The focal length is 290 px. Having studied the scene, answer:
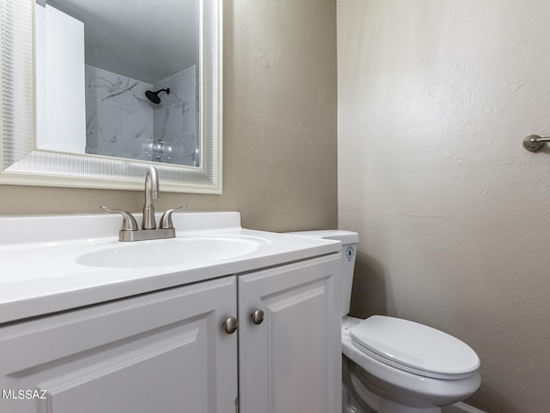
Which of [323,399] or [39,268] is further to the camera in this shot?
[323,399]

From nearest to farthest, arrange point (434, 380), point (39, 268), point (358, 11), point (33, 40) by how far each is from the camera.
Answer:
point (39, 268)
point (33, 40)
point (434, 380)
point (358, 11)

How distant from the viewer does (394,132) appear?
1.36 m

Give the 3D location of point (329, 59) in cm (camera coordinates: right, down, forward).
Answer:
(29, -79, 154)

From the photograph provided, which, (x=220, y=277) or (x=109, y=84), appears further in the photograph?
(x=109, y=84)

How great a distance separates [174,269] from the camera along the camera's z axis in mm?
455

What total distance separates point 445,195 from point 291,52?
0.93 meters

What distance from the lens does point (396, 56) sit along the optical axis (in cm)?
135

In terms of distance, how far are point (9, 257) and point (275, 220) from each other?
0.87 m

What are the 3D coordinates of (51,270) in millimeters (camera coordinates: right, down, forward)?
(-353, 101, 452)

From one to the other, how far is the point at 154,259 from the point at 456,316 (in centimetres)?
119

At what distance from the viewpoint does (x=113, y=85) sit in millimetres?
853

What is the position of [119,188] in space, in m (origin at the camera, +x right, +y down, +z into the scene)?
(-0.45, -0.05, 0.84)

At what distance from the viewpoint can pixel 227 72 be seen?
1.09m

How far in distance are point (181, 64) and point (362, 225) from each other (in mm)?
1091

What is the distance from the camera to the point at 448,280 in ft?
3.95

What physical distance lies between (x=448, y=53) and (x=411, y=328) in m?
1.12

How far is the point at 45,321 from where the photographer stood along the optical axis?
0.33 metres

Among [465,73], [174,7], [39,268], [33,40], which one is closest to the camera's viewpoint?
[39,268]

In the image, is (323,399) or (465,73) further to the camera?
(465,73)

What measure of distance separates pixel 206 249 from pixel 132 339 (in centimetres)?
45

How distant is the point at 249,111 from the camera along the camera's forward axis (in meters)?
1.16

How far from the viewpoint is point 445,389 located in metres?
0.80
